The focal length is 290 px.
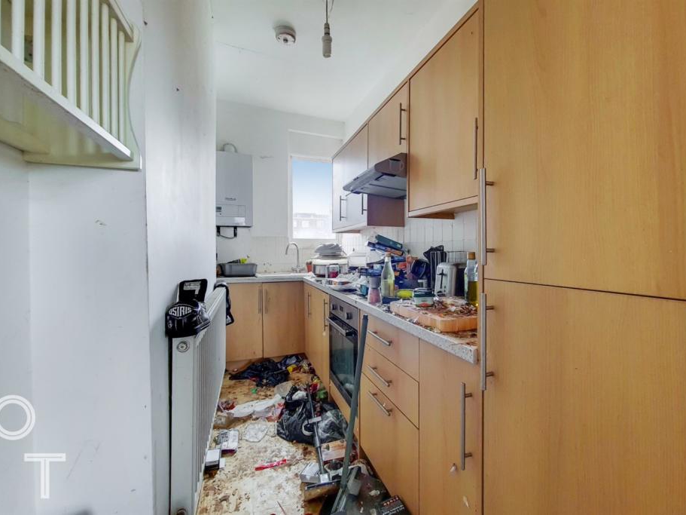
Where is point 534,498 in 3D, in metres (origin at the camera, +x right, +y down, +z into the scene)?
(0.46, 0.58, 0.67)

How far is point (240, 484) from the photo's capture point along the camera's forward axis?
1453 mm

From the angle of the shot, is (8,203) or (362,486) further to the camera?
(362,486)

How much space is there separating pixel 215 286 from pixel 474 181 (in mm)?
1836

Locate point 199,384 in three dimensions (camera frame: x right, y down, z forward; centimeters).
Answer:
(-49, 44, 104)

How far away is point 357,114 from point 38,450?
347 centimetres

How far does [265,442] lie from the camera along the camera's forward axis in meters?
1.76

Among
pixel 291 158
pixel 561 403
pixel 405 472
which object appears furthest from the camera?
pixel 291 158

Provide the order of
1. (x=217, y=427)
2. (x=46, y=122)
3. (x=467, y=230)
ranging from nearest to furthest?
1. (x=46, y=122)
2. (x=467, y=230)
3. (x=217, y=427)

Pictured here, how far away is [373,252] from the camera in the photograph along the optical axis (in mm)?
2771

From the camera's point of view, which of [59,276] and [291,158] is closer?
[59,276]

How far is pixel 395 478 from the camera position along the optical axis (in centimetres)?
125

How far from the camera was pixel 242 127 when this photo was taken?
340 cm

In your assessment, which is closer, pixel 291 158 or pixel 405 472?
pixel 405 472

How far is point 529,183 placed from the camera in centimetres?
69

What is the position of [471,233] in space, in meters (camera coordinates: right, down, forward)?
(0.72, -0.14, 1.58)

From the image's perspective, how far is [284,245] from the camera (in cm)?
360

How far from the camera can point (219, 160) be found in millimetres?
3211

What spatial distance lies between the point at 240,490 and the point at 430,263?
156cm

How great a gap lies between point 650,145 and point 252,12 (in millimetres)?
2434

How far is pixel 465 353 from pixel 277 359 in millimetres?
2557

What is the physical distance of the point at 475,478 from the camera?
84 centimetres

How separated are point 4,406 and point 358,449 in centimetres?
146
